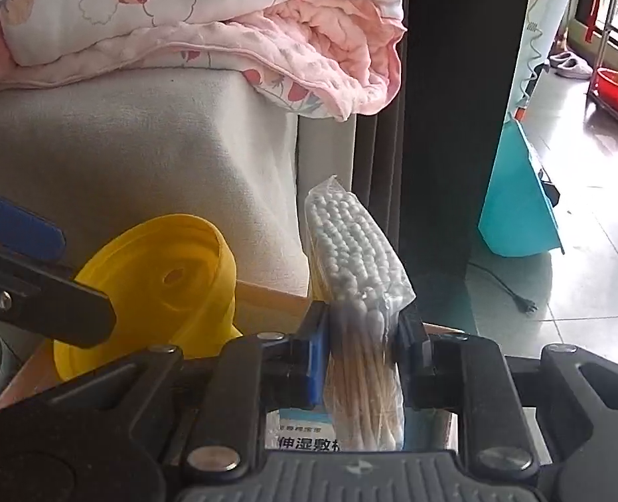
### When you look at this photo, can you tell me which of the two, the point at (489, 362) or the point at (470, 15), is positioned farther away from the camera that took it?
The point at (470, 15)

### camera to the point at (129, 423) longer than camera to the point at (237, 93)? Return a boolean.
False

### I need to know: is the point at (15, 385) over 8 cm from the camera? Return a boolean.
True

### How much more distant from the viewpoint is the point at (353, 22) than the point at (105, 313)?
Approximately 30.3 cm

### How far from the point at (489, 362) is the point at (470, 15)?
Approximately 78.9 cm

